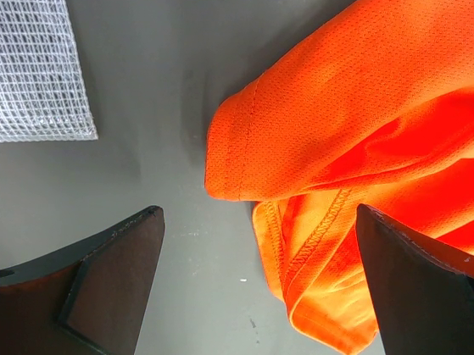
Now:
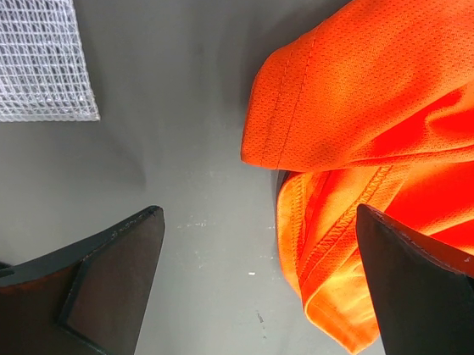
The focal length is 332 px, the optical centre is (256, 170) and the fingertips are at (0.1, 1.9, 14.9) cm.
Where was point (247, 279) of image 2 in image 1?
[239, 285]
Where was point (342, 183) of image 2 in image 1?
[307, 206]
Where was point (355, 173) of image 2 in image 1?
[316, 196]
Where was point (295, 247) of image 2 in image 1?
[278, 262]
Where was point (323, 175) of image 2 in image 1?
[291, 199]
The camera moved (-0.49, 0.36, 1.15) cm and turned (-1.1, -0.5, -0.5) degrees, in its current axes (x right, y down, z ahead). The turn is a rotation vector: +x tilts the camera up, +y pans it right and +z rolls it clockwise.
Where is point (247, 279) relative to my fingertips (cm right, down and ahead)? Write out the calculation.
Match in image 1: (239, 285)
Lens distortion: small
Corrected for the turn = (239, 285) rotated by (1.1, 0.5, 0.5) degrees = (241, 278)
Shift in x = 241 - 247 = -6 px, too small to triangulate
Depth by eye ≈ 22.4 cm
Right of the camera = (x - centre x) × depth / focal length = (247 - 256) × 22.4 / 332 = -0.6 cm
Down from the camera = (y - centre y) × depth / focal length = (279 - 170) × 22.4 / 332 = 7.4 cm
Offset = (right, down, depth) - fingertips = (-0.6, 7.4, 22.4) - (0.1, 1.9, 14.9) = (-0.7, 5.5, 7.5) cm
Would closing now pinch that exact spot? no
